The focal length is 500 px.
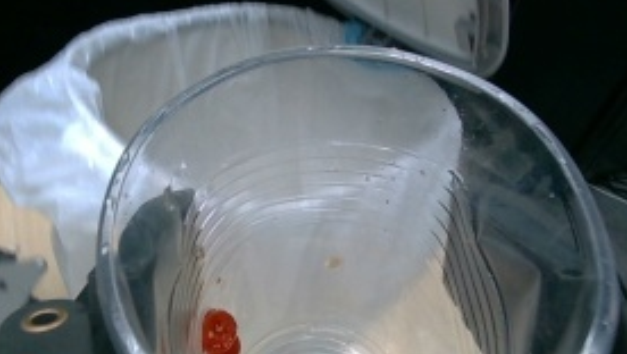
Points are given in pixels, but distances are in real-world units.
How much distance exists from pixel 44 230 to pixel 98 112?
11.35 inches

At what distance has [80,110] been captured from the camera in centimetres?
22.5

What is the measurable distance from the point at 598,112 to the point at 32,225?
1616 millimetres

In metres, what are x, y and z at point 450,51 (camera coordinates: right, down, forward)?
(0.079, -0.073, 0.295)

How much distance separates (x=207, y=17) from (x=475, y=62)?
0.179 metres

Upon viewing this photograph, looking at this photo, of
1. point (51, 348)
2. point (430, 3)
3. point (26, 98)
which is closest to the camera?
point (51, 348)

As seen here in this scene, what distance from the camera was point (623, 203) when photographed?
6.156ft

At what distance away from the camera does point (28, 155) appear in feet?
0.760

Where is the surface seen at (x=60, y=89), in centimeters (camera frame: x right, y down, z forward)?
(-12.7, -4.4, 24.0)

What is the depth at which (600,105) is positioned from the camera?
1562 mm

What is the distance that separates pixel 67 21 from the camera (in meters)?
1.128

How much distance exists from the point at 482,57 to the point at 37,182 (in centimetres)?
22.6

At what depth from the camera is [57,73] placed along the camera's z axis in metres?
0.248

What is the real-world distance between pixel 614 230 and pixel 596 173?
0.725ft

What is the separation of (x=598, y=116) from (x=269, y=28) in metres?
1.522

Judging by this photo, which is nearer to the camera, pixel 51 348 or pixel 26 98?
pixel 51 348

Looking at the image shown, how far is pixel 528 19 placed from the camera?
5.275 feet

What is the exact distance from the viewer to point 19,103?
0.247 meters

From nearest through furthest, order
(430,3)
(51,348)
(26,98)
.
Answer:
(51,348)
(26,98)
(430,3)

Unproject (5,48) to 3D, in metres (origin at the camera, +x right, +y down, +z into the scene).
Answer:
(-0.728, -0.304, 1.121)

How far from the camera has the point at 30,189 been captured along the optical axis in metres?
0.217
